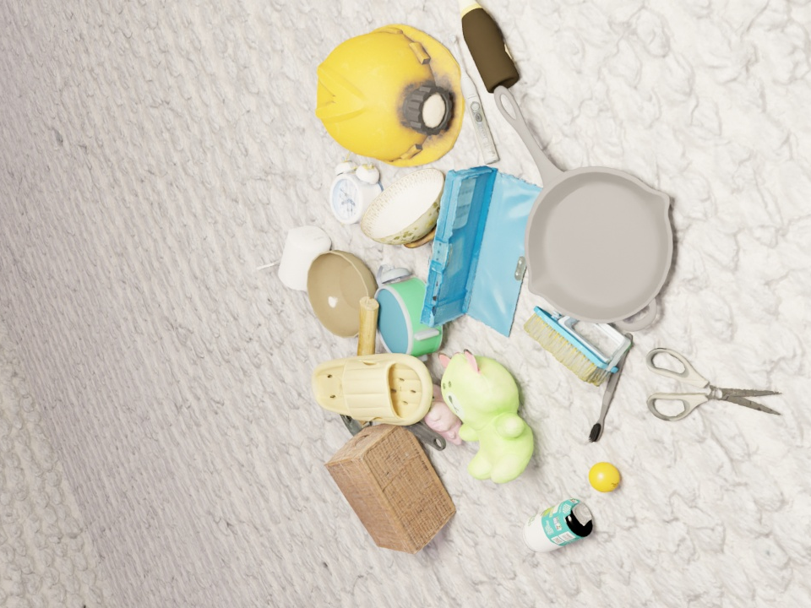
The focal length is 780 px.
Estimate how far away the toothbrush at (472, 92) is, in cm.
106.0
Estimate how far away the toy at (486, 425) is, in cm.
111.7
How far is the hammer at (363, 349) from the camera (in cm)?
129.6
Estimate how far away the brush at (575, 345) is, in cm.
100.4
